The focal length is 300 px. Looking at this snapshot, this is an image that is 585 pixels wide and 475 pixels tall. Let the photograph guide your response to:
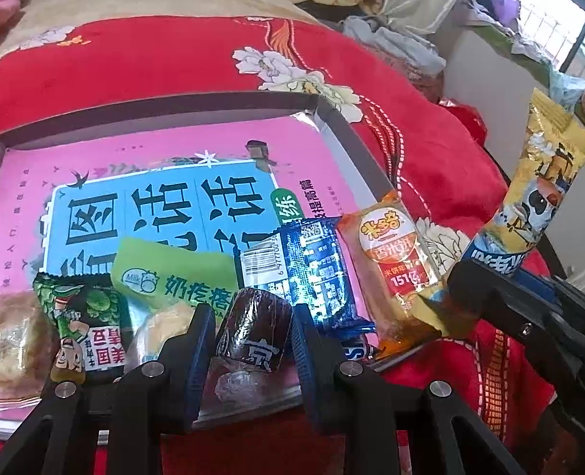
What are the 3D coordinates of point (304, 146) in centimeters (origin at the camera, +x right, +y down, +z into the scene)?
(1.1, -7.6, 24.2)

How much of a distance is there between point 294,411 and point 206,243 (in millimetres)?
109

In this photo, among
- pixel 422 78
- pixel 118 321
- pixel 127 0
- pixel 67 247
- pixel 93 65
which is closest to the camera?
pixel 118 321

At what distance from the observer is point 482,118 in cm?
126.3

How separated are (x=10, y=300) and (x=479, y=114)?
172.8cm

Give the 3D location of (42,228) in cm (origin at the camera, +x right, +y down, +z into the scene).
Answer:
(-16.5, -0.6, 14.6)

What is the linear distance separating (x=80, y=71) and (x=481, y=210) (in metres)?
0.50

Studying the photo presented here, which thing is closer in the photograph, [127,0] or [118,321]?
[118,321]

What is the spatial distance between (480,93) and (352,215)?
1.60 m

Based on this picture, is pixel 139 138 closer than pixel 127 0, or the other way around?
pixel 139 138

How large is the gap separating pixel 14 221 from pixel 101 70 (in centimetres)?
22.9

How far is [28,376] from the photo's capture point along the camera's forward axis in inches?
3.28

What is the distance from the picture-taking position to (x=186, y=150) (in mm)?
213

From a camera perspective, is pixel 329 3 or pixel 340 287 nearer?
pixel 340 287

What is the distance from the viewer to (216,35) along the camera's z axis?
36.6 cm

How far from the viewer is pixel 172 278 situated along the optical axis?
0.14 metres

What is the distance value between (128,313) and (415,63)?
1.41 metres

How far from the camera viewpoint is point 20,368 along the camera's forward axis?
83mm

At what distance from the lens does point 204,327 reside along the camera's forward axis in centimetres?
9.7

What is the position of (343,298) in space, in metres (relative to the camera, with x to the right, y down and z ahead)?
(0.023, 0.027, 0.131)

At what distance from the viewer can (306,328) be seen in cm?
10.2

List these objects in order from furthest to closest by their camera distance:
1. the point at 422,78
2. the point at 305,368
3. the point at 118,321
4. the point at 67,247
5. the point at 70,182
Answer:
the point at 422,78 > the point at 70,182 > the point at 67,247 > the point at 118,321 > the point at 305,368

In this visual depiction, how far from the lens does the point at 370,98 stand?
0.33 metres
